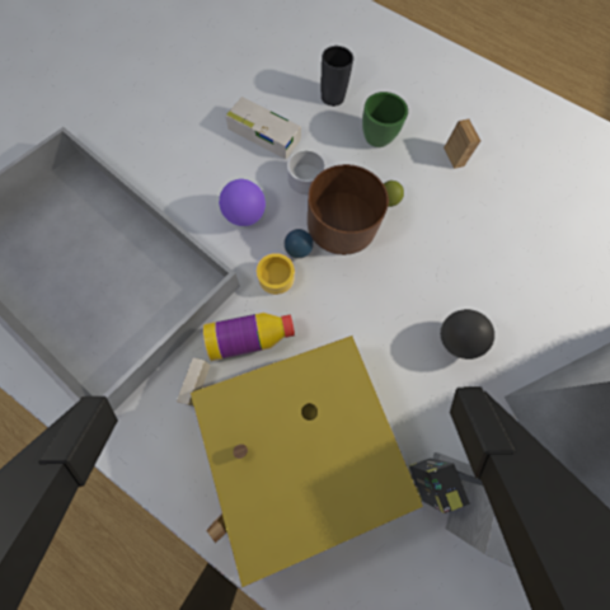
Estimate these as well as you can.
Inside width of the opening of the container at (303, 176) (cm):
5.4
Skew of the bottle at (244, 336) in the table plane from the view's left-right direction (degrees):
13
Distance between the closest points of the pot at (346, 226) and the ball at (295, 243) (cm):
0.7
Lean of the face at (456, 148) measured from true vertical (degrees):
0
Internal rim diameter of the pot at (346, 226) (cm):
10.7
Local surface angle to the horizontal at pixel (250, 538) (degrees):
0
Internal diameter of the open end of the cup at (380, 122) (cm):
6.1
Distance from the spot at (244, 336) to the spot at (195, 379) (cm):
7.9
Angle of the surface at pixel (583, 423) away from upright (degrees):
0
